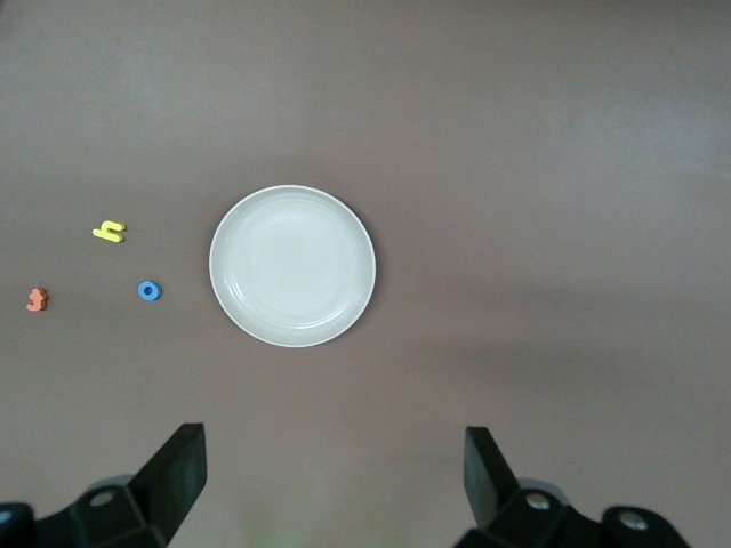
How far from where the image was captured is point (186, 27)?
0.496 meters

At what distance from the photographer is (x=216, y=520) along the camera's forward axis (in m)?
0.639

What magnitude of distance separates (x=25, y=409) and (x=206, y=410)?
0.820 feet

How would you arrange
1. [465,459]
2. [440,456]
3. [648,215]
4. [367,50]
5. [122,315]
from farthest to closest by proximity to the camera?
1. [440,456]
2. [122,315]
3. [648,215]
4. [367,50]
5. [465,459]

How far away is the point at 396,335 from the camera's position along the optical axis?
575 mm

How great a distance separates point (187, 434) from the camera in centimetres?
13.7

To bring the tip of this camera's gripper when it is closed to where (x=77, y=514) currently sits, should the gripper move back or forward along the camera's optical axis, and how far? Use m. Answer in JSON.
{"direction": "back", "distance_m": 0.063}

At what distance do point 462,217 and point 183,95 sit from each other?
360 millimetres

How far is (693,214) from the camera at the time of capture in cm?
53.8

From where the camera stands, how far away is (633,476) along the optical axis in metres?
0.615

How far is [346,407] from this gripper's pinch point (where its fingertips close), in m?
0.451

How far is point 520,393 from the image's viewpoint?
591 millimetres

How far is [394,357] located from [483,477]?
1.515 ft

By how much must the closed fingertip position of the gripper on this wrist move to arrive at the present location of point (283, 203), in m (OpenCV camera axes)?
(-0.091, -0.146, 0.367)

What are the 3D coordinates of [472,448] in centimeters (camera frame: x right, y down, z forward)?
(3.2, 5.3, 13.6)

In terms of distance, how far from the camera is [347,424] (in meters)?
0.604

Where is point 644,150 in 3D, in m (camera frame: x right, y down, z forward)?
(0.329, -0.150, 0.521)

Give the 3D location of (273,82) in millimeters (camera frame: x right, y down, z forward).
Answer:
(-110, -223, 508)

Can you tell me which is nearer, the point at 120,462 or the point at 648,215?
the point at 648,215

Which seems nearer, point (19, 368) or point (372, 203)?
point (372, 203)

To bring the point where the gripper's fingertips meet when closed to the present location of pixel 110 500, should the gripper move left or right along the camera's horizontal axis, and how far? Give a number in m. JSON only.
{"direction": "left", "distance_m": 0.051}

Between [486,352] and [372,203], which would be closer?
[372,203]

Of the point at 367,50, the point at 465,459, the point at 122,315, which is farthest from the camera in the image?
the point at 122,315

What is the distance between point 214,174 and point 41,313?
0.981ft

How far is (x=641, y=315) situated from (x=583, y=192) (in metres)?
0.182

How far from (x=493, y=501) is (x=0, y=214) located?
0.665m

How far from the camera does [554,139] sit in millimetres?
519
